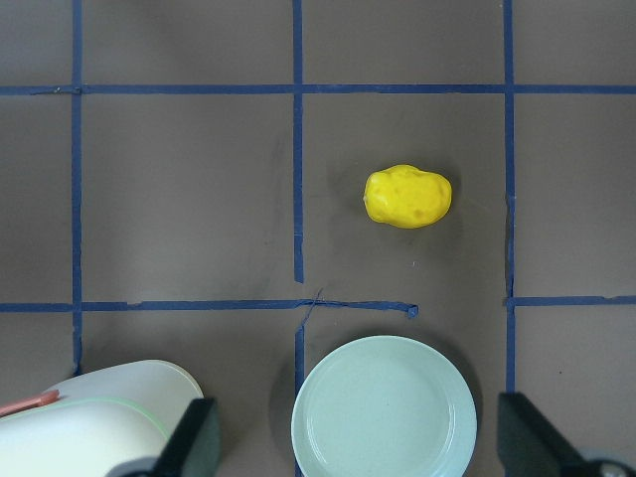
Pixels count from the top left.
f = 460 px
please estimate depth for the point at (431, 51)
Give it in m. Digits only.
0.508
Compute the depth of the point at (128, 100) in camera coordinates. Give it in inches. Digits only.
19.7
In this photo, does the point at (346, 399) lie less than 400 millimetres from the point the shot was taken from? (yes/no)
no
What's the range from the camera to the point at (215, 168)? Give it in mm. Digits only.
505
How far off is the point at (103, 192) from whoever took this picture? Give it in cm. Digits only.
50.2
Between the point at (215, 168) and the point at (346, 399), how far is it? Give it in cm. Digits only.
29.2
